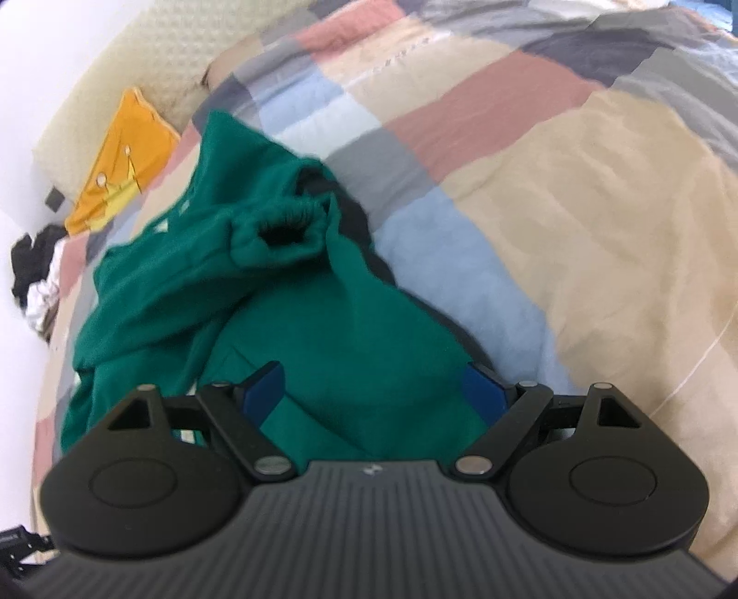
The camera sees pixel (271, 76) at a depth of 66.7 centimeters.
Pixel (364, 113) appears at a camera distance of 44.7 centimeters.
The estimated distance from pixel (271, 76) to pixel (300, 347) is 72.1 centimeters.
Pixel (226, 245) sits 22.7 centimeters from the camera.
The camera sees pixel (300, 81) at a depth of 64.3 centimeters.
